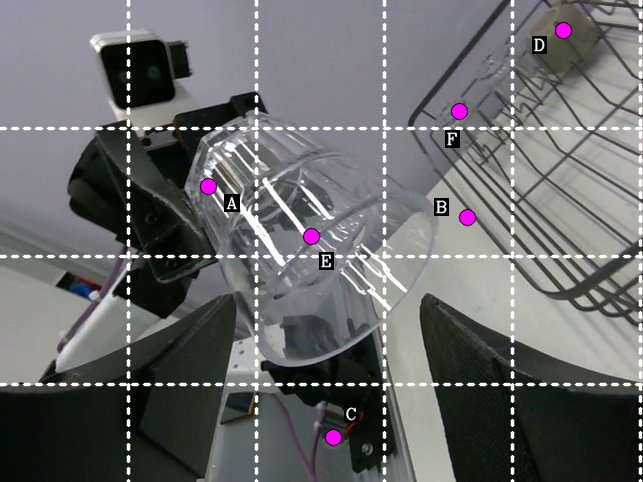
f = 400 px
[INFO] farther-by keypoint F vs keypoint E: 15.2 in
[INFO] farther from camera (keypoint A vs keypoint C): Keypoint C
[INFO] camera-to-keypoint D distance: 17.3 in
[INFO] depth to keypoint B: 21.2 in
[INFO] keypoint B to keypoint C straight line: 14.1 in
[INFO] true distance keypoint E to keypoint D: 18.8 in
